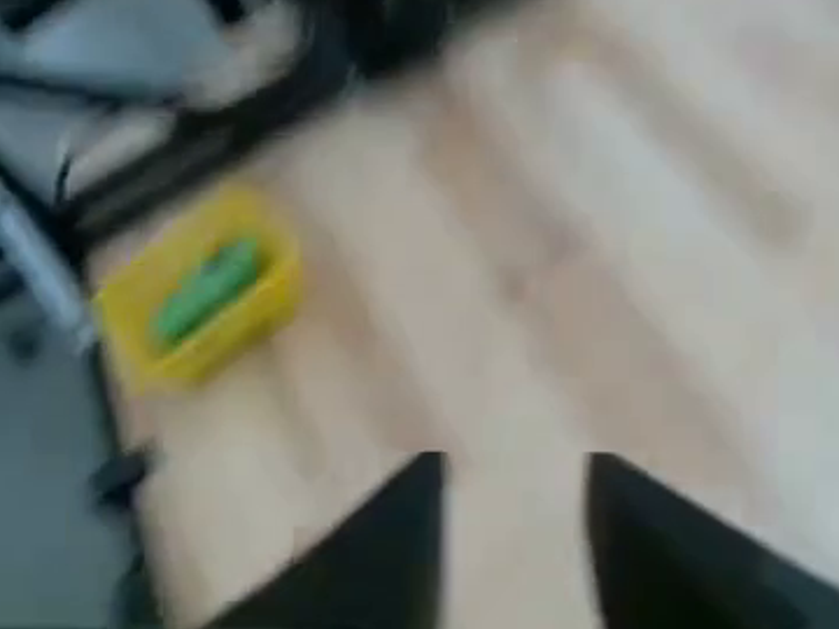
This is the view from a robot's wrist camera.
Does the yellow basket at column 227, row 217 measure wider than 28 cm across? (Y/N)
N
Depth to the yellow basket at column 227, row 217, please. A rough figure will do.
62 cm
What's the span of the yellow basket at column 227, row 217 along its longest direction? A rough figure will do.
17 cm
